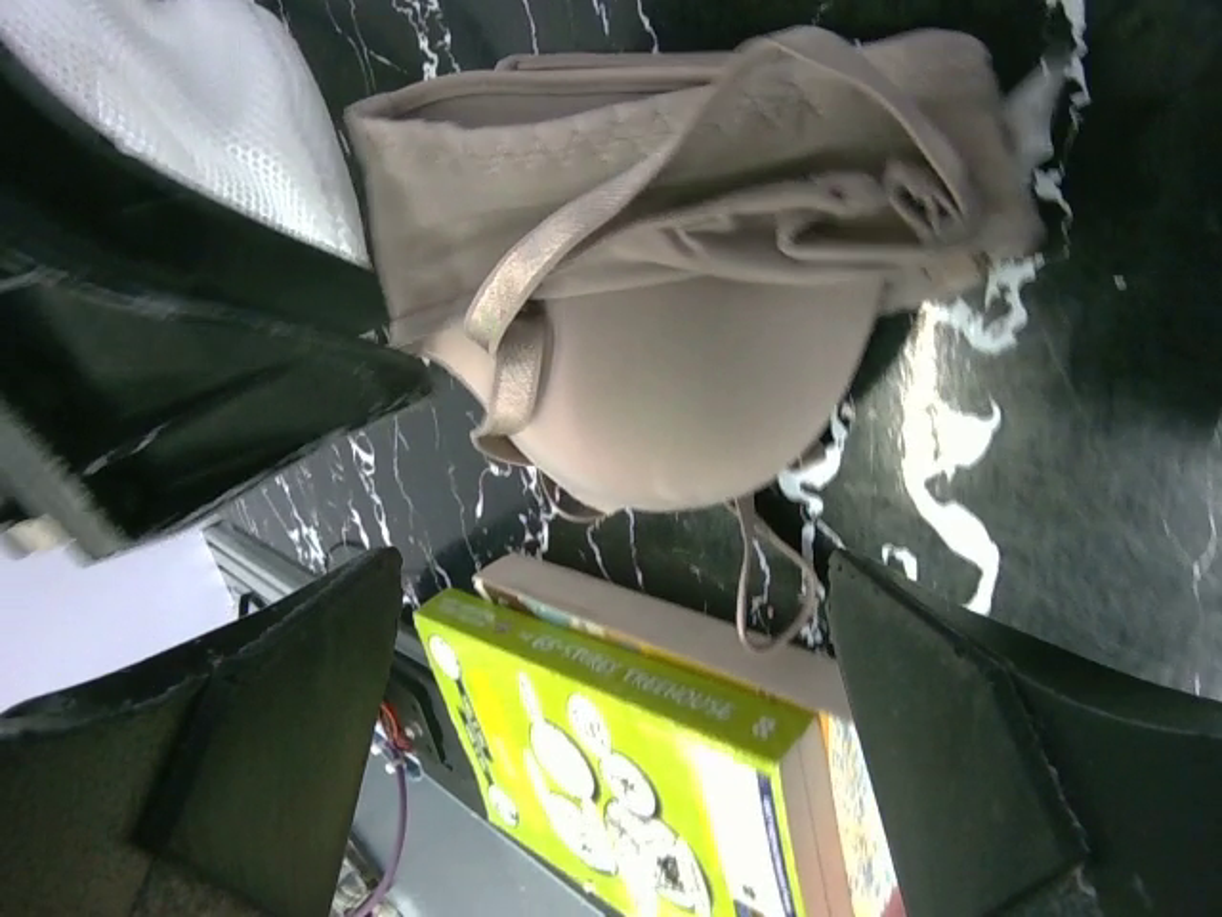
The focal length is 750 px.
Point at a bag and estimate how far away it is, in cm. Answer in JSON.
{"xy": [652, 249], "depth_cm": 15.5}
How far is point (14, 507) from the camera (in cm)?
15.4
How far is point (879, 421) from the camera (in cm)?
19.8
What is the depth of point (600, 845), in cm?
31.4
